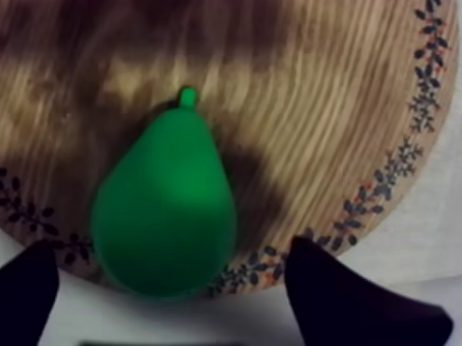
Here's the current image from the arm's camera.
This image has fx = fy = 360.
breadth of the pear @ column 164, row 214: 5.8 cm
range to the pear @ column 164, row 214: 13.5 cm
